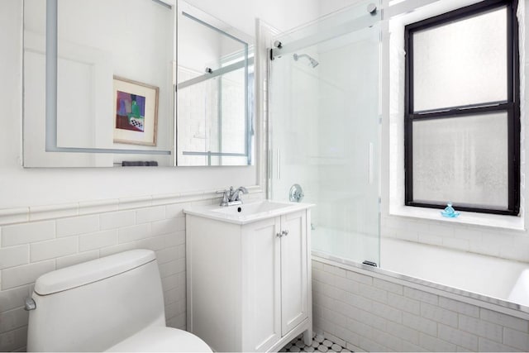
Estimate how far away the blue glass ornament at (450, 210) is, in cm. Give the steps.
Endpoints: (447, 203), (457, 217)
Actual span ≈ 14.6 cm
Span in the image = √((457 − 447)² + (217 − 203)²) = 17 px
Focal length ≈ 270 px
Distance from the camera = focal length × actual span ÷ span in the image = 270 × 14.6 ÷ 17 = 231.9 cm
